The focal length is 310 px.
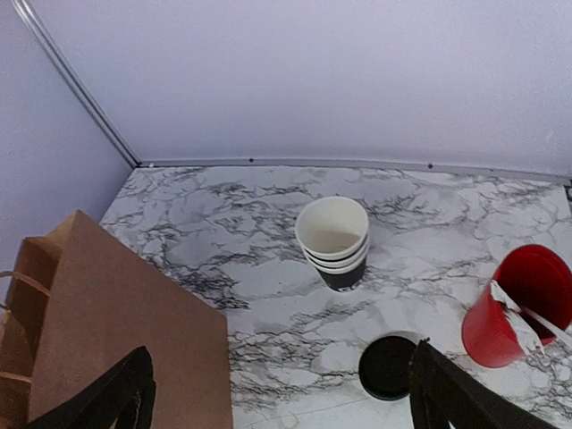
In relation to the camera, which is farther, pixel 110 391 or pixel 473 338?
pixel 473 338

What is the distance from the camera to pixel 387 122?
536mm

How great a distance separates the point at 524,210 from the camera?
426mm

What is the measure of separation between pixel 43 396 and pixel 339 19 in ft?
1.874

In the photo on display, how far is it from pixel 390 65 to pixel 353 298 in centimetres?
37.5

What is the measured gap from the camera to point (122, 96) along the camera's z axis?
0.702m

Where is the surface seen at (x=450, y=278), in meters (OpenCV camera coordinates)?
(0.260, 0.101, 0.412)

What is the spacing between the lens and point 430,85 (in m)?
0.439

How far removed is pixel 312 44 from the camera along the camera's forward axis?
457mm

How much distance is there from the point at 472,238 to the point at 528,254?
18.2 centimetres

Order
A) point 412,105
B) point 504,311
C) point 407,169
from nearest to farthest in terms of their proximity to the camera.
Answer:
point 504,311
point 412,105
point 407,169

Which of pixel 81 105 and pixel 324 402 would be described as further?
pixel 81 105

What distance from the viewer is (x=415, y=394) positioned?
0.087m

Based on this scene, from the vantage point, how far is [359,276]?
415 millimetres

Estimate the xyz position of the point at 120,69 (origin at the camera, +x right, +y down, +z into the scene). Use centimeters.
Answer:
(-38.4, -34.5, 62.5)

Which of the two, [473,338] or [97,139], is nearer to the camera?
[473,338]

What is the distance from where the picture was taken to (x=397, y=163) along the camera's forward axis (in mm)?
586

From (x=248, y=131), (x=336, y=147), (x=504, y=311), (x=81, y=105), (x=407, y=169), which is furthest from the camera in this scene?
(x=81, y=105)

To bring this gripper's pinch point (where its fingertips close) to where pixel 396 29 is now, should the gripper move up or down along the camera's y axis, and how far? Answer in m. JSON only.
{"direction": "up", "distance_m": 0.328}

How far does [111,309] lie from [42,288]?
0.362 ft

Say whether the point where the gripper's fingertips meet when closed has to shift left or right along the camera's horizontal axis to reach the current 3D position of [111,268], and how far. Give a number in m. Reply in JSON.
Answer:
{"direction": "left", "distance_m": 0.169}

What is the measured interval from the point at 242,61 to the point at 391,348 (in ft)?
1.753

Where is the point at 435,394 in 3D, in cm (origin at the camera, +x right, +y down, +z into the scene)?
(4.8, 5.6, 7.4)

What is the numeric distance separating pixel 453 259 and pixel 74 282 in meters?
0.498

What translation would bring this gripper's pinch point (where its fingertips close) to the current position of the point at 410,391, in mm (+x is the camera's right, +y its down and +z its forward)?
(46, 12, -3)

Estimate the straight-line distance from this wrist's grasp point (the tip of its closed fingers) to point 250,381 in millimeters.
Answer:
378

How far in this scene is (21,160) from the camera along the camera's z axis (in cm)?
58.7
